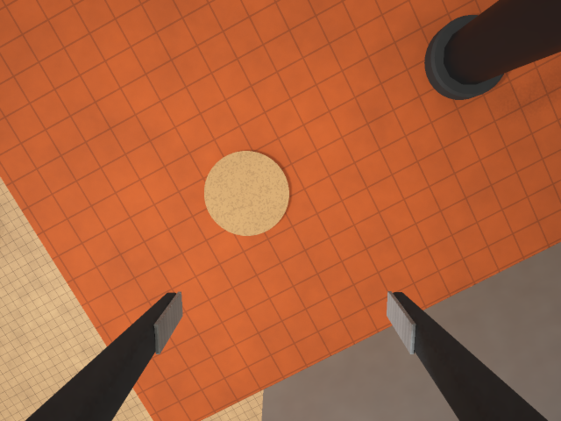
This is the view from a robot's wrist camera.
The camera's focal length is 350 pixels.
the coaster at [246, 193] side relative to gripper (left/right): left
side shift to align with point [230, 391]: 7.0 centimetres left
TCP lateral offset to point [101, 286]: 23.2 centimetres left
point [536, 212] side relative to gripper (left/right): right
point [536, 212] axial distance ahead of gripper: 30.1 centimetres
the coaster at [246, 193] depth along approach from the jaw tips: 29.1 centimetres
